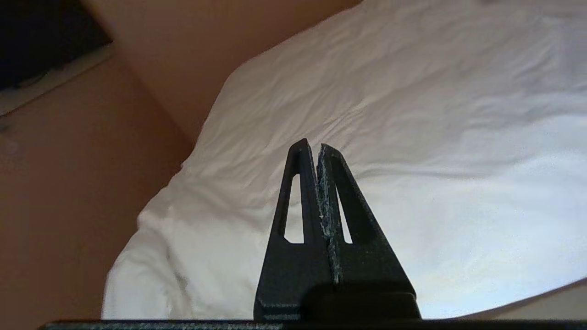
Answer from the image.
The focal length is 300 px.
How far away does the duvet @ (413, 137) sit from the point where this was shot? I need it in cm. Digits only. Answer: 64
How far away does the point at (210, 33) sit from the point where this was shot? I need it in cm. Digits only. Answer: 229
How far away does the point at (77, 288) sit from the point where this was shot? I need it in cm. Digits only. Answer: 127
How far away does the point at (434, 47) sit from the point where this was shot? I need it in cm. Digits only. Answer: 90
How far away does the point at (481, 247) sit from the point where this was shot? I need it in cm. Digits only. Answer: 52
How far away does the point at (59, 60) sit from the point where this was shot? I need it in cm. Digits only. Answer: 167
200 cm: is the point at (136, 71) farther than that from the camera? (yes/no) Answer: yes
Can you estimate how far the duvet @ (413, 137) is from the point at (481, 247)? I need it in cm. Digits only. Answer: 25
